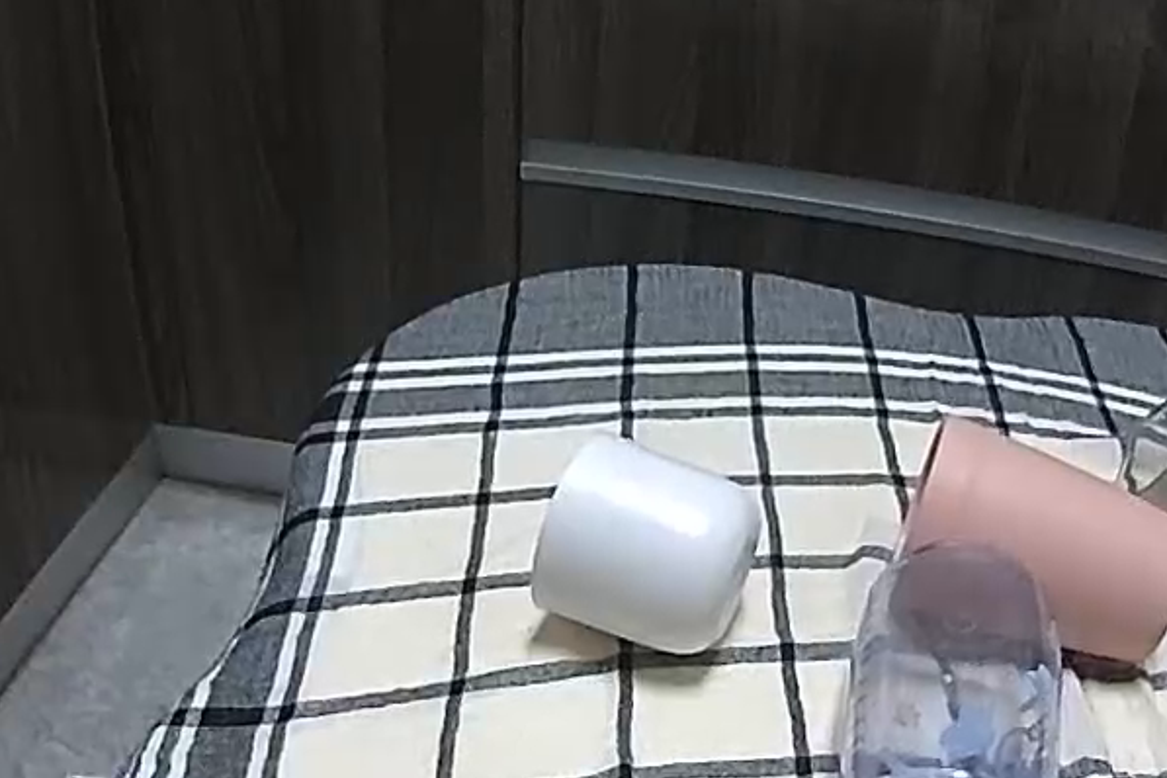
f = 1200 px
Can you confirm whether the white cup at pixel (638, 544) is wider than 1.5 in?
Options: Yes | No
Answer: Yes
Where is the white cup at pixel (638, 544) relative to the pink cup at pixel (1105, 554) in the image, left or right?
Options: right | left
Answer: left
